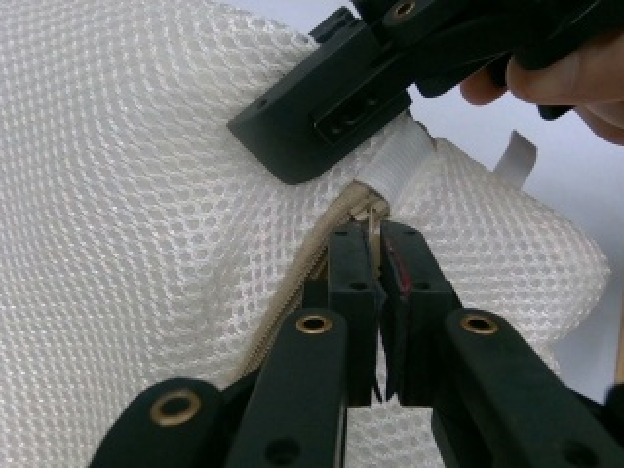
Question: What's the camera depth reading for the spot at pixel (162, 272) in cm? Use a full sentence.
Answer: Measured from the camera, the spot at pixel (162, 272) is 14.1 centimeters away.

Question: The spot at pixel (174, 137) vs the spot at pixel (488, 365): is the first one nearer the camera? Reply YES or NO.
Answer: NO

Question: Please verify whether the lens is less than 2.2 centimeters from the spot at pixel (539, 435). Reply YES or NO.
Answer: NO

